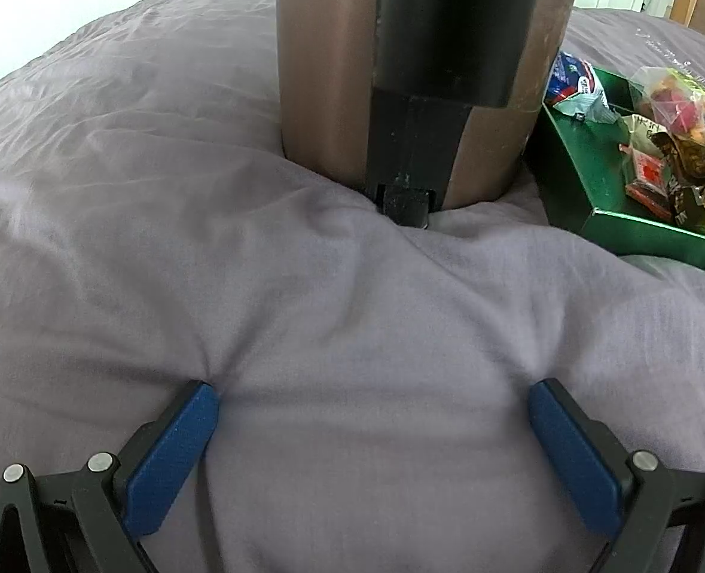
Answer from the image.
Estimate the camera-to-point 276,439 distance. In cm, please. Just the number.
8.0
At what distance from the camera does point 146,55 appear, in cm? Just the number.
24.9
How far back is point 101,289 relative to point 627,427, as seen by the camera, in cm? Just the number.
2.7
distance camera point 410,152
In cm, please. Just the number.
12.9
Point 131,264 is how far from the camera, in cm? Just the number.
10.9
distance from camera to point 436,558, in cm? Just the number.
6.2
